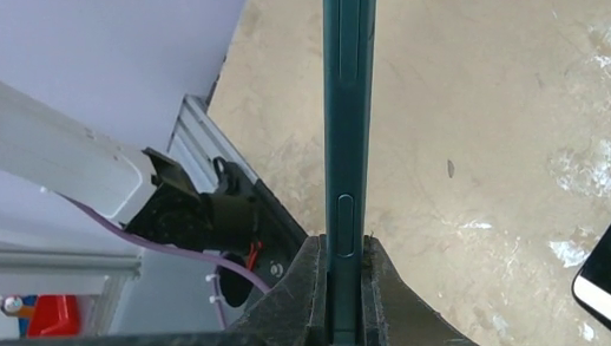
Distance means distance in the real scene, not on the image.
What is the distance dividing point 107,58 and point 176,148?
161 mm

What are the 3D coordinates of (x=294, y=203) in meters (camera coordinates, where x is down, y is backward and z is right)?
(0.033, -0.547, -0.011)

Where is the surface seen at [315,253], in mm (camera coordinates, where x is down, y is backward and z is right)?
(20, -124, 3)

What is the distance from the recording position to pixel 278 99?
59.9 cm

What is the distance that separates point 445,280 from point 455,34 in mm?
192

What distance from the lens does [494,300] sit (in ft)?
1.11

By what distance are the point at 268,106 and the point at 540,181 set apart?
364 millimetres

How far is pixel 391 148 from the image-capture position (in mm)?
441

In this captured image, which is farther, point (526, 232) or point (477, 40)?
point (477, 40)

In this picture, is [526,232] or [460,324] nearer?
[526,232]

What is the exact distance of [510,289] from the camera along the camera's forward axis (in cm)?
33.0

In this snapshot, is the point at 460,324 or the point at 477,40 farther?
the point at 477,40

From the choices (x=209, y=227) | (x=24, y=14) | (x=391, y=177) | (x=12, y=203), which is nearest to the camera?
(x=391, y=177)

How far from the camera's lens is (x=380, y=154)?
1.474ft

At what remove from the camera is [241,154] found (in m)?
0.66

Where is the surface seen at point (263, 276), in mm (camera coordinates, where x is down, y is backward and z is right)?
(112, -557, -44)

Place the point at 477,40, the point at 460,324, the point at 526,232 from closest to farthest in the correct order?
the point at 526,232
the point at 460,324
the point at 477,40

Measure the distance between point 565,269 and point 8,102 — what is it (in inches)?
16.23

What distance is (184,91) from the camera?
2.599 feet

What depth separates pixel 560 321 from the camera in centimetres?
29.9

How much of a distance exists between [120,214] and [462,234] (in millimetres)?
301

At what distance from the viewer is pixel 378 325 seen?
8.4 centimetres

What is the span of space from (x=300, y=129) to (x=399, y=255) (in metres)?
0.20
